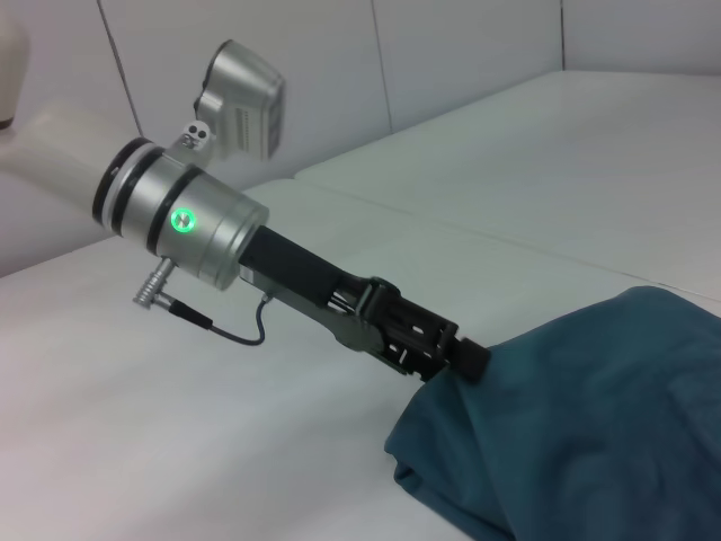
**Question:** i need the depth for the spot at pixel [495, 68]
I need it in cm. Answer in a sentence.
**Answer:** Along the camera's viewing axis, the spot at pixel [495, 68] is 115.7 centimeters out.

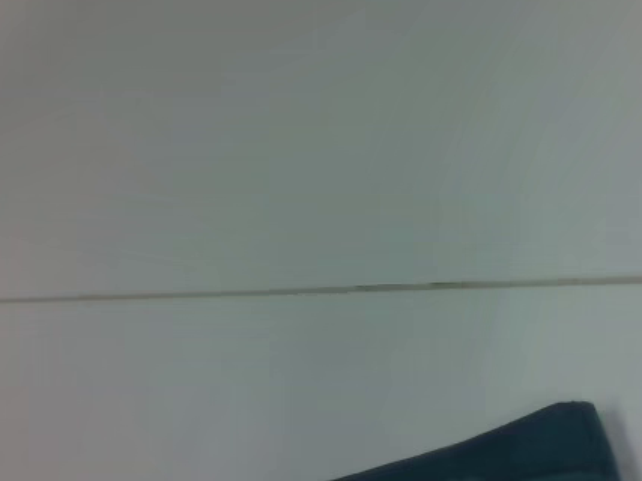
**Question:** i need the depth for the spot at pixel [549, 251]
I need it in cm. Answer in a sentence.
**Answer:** Along the camera's viewing axis, the spot at pixel [549, 251] is 33.3 centimeters out.

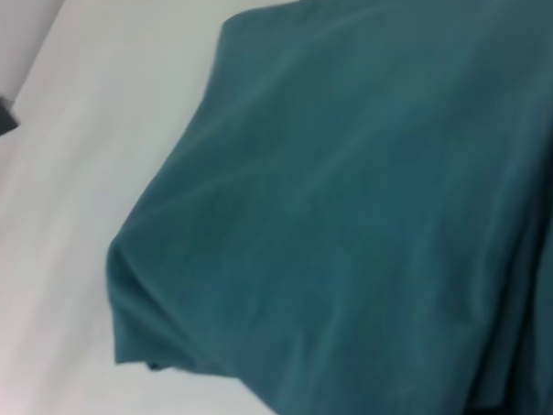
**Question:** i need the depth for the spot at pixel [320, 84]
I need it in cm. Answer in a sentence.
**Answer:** Along the camera's viewing axis, the spot at pixel [320, 84] is 33.5 centimeters out.

